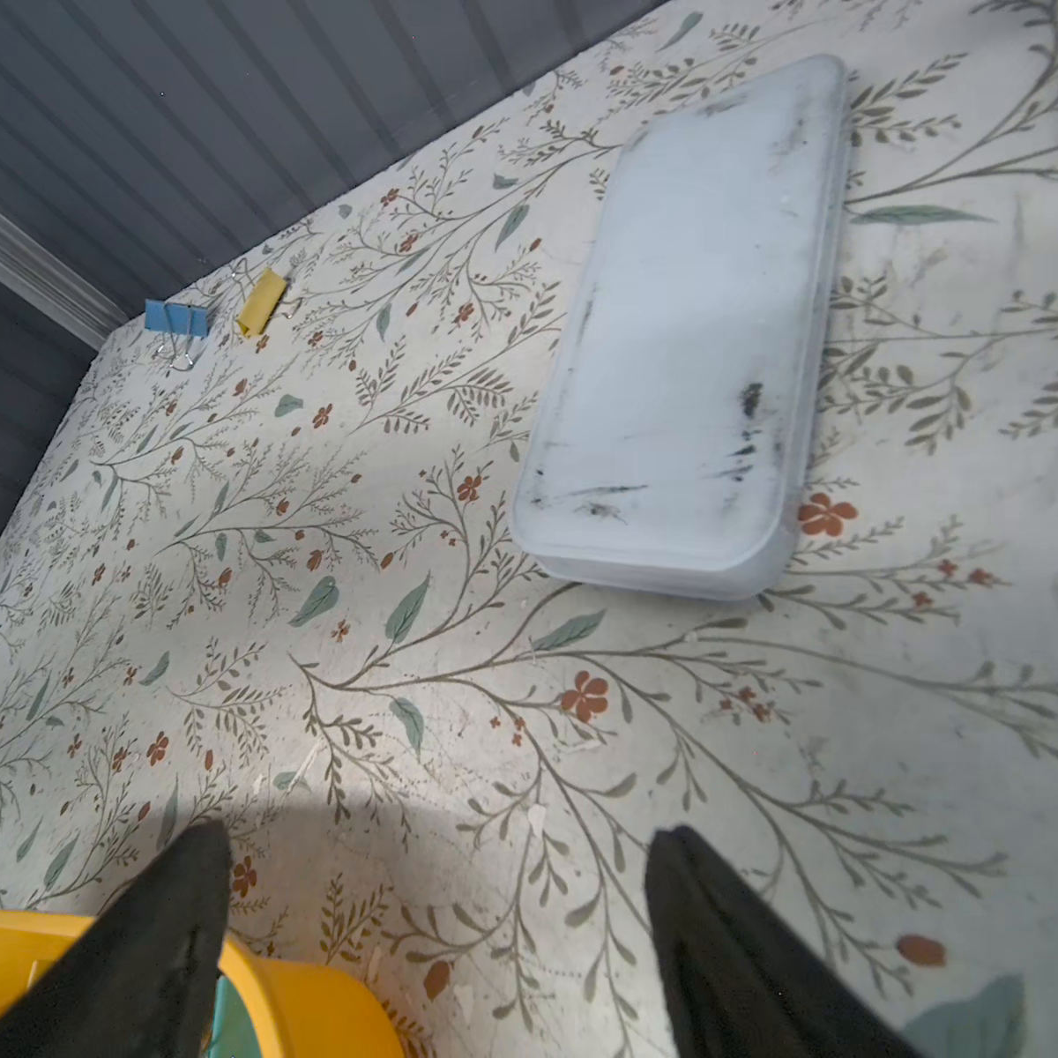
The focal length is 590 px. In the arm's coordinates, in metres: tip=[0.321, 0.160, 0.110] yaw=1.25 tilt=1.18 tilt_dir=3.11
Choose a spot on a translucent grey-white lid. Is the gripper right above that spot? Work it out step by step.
Translucent grey-white lid: pixel (686, 349)
Going straight down, the gripper lands at: (650, 910)
Offset right in the image: about 0.052 m
Offset up in the image: about 0.145 m
Image right, in the arm's axes = (cos(yaw), sin(yaw)) = (cos(1.25), sin(1.25)) = (0.315, 0.949)
Image up, in the arm's axes = (-sin(yaw), cos(yaw)) = (-0.949, 0.315)
Move = offset right * image right + offset up * image up = 0.052 * (0.315, 0.949) + 0.145 * (-0.949, 0.315) = (-0.121, 0.095) m
Goal = tip + move = (0.321, 0.160) + (-0.121, 0.095) = (0.200, 0.255) m
Length of the move = sqrt((-0.121)^2 + 0.095^2) = 0.154 m
Lined up (within 0.02 m)? 0.154 >= 0.02, so no
